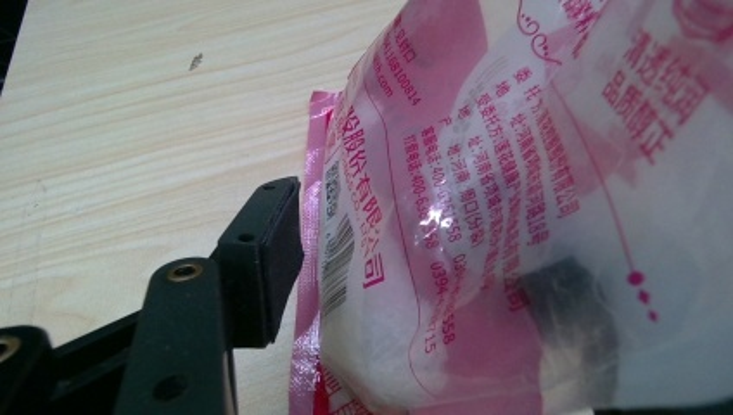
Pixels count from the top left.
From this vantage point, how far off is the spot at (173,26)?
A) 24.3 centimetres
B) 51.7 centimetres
A
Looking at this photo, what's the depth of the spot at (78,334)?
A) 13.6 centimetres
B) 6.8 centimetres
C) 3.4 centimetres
A
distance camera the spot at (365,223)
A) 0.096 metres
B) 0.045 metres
A
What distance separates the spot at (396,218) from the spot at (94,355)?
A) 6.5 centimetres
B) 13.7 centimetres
A
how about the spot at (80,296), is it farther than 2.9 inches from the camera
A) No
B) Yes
B
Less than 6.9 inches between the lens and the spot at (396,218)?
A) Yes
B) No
A
